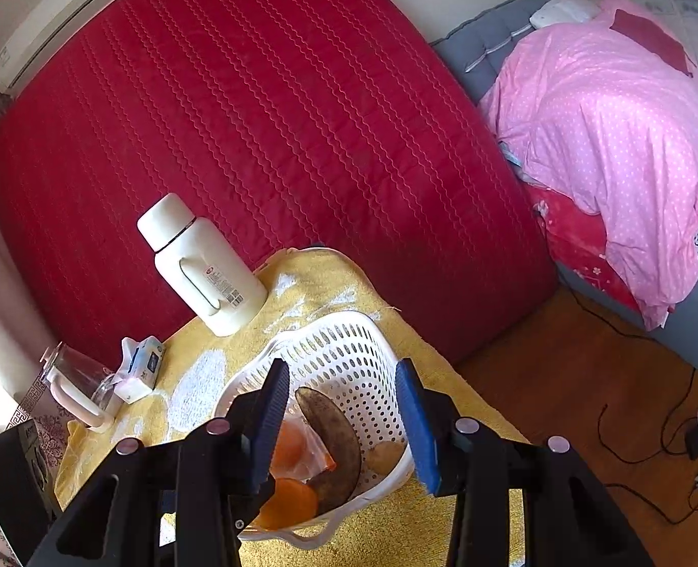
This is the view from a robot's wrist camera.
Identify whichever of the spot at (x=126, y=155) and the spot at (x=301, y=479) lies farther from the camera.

spot at (x=126, y=155)

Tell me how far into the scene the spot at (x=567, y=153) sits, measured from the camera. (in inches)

28

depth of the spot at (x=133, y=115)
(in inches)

29

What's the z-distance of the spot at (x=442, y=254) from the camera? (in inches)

37

